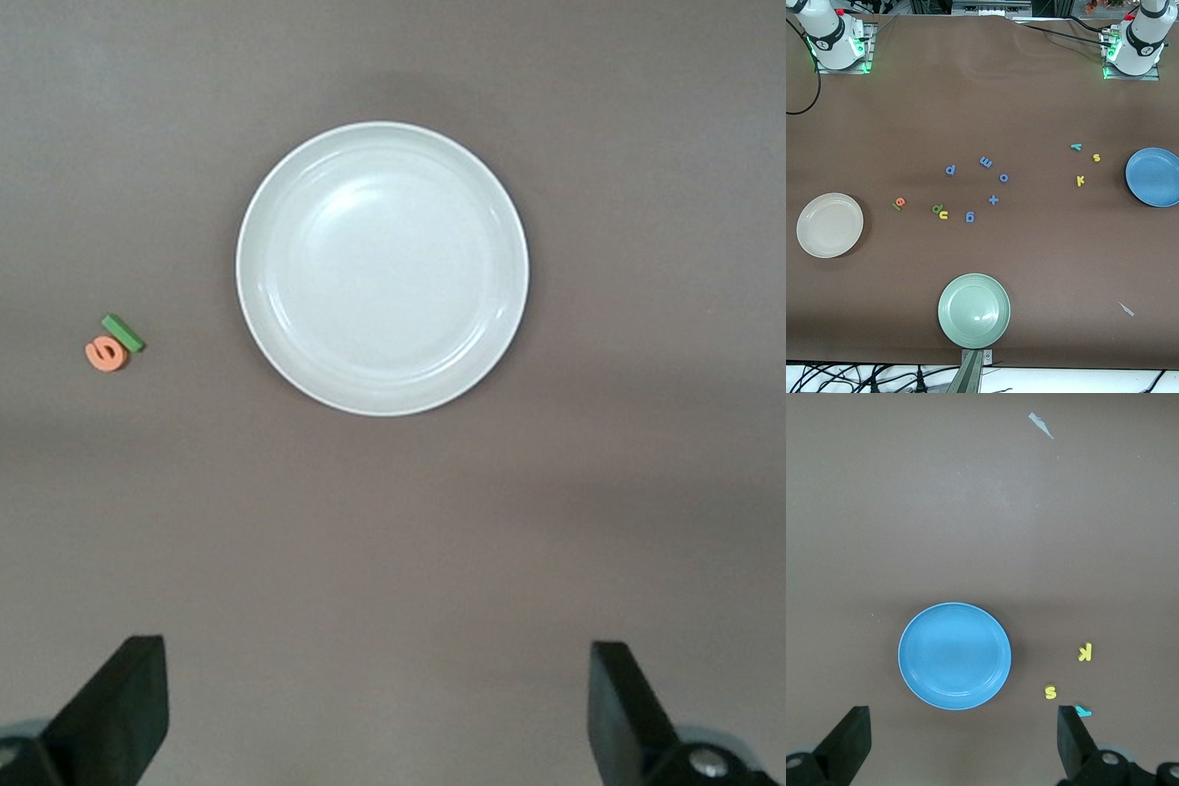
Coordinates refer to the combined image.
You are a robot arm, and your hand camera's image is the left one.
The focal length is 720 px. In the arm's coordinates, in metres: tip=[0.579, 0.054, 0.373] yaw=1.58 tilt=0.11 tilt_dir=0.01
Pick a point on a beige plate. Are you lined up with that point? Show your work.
Beige plate: pixel (383, 268)
Where the gripper would land: (411, 361)
Gap right in the image ≈ -0.018 m
Gap up in the image ≈ 0.066 m
Image right, in the arm's axes = (cos(yaw), sin(yaw)) = (cos(1.58), sin(1.58)) = (-0.009, 1.000)
Image up, in the arm's axes = (-sin(yaw), cos(yaw)) = (-1.000, -0.009)
Move = gap right × image right + gap up × image up = -0.018 × (-0.009, 1.000) + 0.066 × (-1.000, -0.009) = (-0.066, -0.019) m
Target = tip + move = (0.579, 0.054) + (-0.066, -0.019) = (0.513, 0.035) m
Distance to move = √((-0.066)² + (-0.019)²) = 0.069 m
Lined up (within 0.02 m)? 0.069 ≥ 0.02, so no
